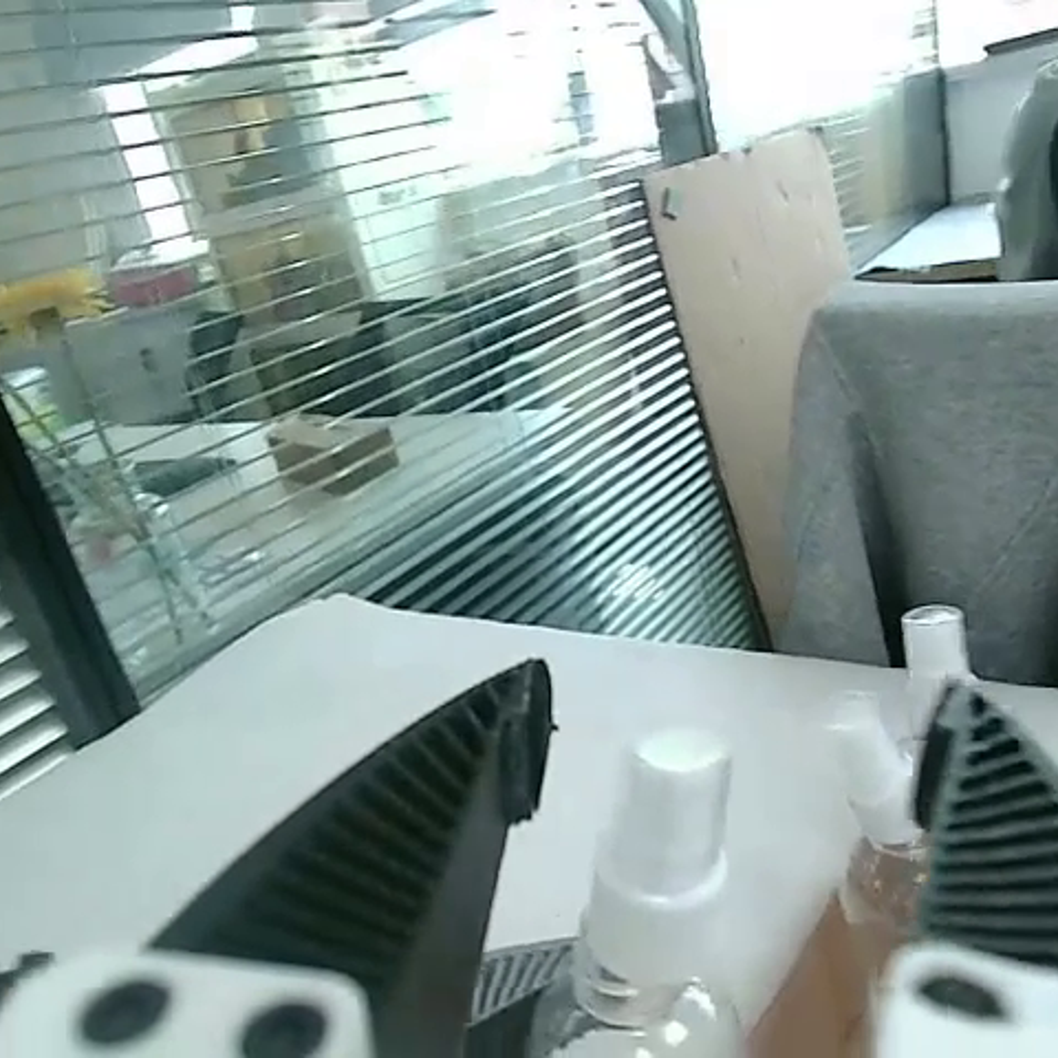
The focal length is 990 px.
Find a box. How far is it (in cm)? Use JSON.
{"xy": [322, 452], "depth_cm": 95.9}
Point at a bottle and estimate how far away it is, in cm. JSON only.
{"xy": [631, 992], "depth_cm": 16.7}
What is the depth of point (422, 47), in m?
1.023
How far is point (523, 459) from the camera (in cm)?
118.0
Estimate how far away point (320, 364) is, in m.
0.949
